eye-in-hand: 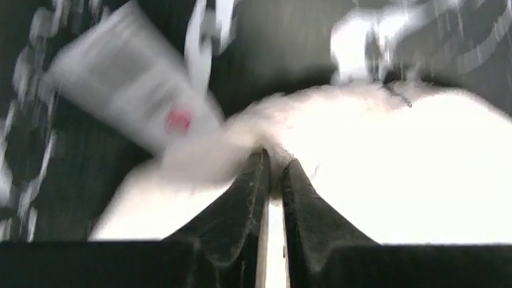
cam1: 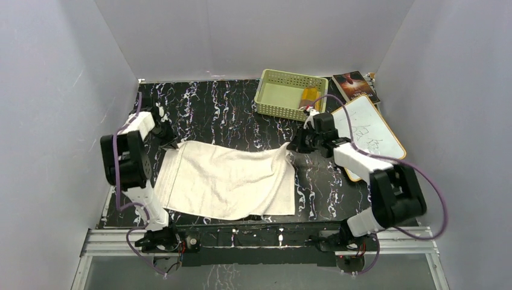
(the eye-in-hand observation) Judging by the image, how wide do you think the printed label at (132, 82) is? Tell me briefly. Maybe 4.7 centimeters.
